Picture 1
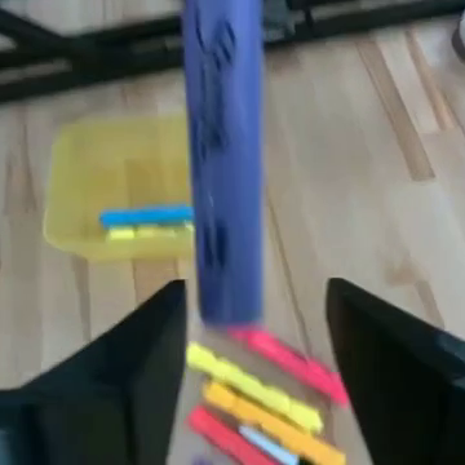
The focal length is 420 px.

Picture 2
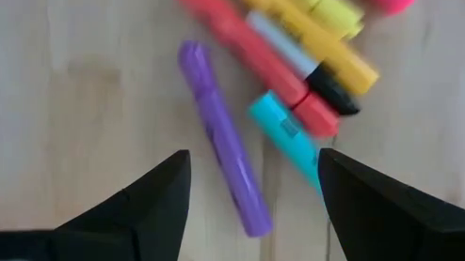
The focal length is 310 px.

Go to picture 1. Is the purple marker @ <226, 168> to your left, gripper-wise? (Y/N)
Y.
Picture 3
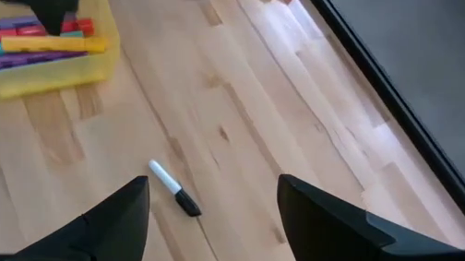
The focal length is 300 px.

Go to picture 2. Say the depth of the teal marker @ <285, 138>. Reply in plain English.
17.7 centimeters from the camera.
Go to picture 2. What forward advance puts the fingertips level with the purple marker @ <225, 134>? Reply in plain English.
6.8 centimeters ahead.
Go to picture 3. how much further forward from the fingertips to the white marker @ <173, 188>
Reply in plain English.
Looks like 21.1 centimeters.
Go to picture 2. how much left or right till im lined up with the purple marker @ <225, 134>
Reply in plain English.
Best guess: 1.4 centimeters to the left.
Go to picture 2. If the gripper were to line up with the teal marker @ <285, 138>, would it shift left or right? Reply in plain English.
The answer is right.
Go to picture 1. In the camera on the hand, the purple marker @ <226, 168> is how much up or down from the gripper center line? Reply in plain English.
A correction of 3.5 centimeters up.
